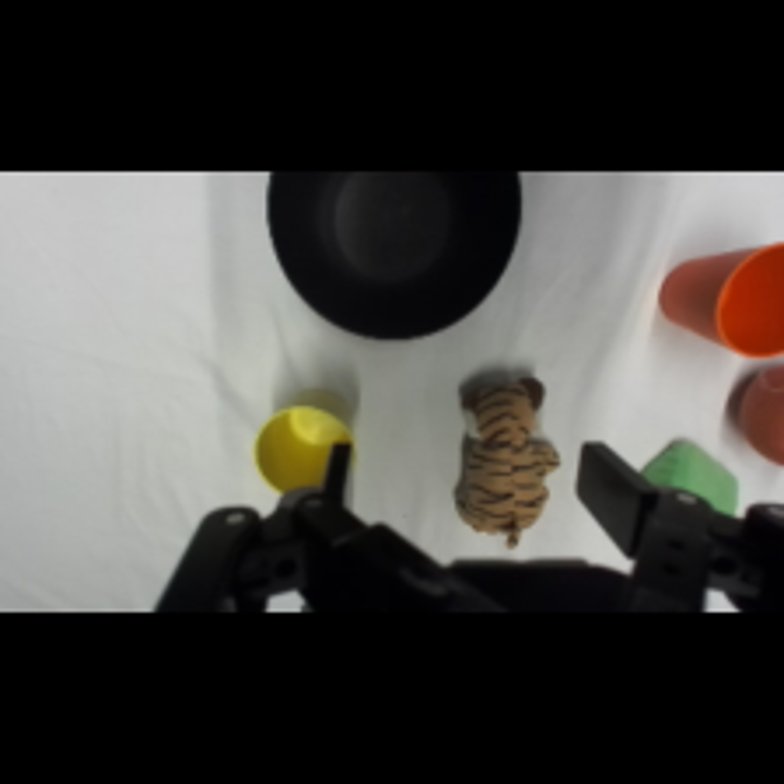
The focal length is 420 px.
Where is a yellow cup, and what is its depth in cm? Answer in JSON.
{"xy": [295, 446], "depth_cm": 40.5}
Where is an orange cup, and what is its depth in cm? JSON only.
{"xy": [736, 313], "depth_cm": 34.6}
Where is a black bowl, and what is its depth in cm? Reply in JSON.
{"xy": [376, 253], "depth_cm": 36.0}
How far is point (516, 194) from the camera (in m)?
0.295
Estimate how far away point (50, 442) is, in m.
0.412
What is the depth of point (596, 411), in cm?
40.7
